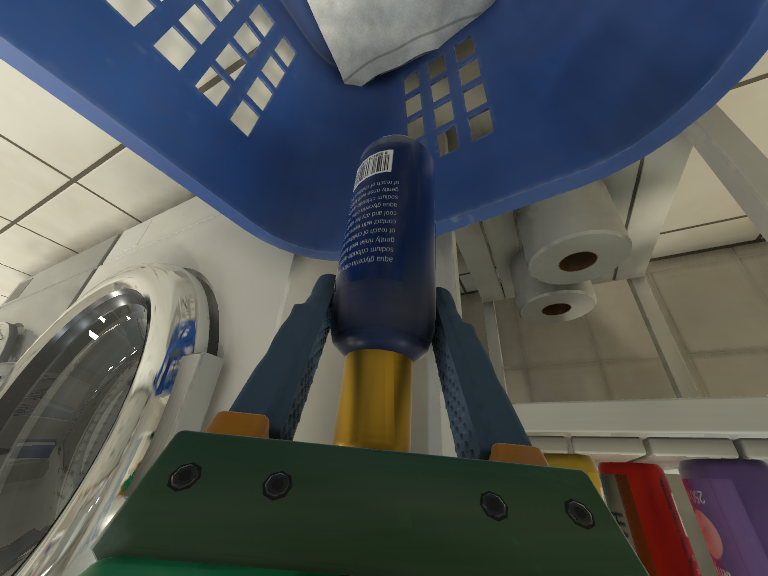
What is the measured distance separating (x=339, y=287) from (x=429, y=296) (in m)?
0.040

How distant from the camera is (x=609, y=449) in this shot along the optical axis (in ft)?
0.734

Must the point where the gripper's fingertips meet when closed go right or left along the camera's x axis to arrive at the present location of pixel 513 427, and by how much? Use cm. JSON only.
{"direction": "right", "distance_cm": 3.5}

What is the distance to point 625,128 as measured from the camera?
21.2 cm

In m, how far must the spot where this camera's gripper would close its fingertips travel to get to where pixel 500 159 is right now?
0.185

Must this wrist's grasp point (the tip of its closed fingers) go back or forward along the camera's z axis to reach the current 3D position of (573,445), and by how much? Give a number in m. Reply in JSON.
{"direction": "forward", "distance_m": 0.066}

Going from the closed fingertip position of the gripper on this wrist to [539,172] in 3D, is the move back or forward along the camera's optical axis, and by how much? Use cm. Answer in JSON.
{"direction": "forward", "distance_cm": 7.6}

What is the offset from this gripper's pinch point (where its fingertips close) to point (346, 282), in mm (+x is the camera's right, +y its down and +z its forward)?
(-16, -6, -36)

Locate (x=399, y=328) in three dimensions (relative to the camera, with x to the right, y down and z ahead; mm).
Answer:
(6, 16, 120)

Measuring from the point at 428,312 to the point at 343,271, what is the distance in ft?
0.140

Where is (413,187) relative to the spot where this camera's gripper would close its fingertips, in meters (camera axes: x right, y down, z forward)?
(0.016, -0.057, -0.008)

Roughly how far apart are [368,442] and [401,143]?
0.155 metres

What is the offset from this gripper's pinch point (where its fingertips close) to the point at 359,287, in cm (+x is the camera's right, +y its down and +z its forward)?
(-1.0, -0.4, -4.1)

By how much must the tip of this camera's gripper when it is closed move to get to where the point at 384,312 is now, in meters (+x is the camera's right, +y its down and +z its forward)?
(0.000, 0.006, -0.048)

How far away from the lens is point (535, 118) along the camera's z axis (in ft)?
0.862

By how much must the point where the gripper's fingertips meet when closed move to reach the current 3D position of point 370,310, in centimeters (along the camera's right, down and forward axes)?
(-0.5, 0.5, -4.7)

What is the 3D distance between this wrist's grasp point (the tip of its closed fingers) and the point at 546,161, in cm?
18.4

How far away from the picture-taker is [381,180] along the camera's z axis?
16.0cm

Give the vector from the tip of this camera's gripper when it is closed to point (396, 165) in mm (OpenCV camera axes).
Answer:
(7, -70, -3)

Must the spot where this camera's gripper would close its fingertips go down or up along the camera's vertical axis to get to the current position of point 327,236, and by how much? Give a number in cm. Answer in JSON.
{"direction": "up", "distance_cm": 6.0}
